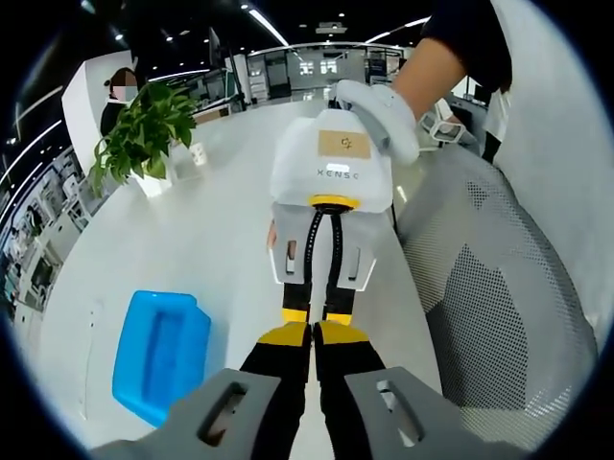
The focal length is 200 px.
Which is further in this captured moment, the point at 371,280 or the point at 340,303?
the point at 371,280

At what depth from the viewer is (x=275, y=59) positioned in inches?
159.74

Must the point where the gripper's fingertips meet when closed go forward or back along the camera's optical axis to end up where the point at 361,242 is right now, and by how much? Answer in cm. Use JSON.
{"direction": "forward", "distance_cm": 3.5}

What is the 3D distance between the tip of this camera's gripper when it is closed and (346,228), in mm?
74

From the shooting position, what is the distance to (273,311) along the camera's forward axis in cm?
22.7

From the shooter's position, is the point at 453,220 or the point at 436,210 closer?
the point at 453,220

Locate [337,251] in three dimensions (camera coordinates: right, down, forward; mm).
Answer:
(20, 15, 153)

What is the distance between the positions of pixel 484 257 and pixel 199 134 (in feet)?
4.700

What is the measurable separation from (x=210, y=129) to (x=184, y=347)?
132.9 cm

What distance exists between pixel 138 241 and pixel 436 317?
1.956 feet

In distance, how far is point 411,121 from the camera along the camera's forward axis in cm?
8.6

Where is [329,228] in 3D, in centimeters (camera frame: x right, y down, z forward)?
(2.9, -0.4, 31.5)

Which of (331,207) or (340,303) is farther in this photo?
(340,303)

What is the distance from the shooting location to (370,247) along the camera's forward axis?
0.151 m

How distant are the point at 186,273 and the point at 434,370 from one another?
36.7 centimetres

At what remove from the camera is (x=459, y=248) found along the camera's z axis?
198 mm

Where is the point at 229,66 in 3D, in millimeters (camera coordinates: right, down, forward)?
(-710, -1448, 1230)

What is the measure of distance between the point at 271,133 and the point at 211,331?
2.452 feet

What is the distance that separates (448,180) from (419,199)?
5.9cm

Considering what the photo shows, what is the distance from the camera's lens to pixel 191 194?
46.6 cm

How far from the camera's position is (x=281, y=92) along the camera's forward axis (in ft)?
15.560

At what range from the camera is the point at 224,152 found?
0.657 meters

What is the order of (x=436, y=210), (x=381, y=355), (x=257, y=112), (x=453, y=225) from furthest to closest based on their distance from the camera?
(x=257, y=112) → (x=436, y=210) → (x=453, y=225) → (x=381, y=355)

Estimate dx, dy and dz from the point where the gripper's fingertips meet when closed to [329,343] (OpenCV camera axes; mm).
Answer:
(5, -8, -35)

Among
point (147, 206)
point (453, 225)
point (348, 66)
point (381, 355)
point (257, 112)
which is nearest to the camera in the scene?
point (381, 355)

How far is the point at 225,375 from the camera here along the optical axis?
0.171 ft

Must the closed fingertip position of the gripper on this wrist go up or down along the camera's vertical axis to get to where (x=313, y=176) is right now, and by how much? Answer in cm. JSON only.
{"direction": "up", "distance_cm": 8.3}
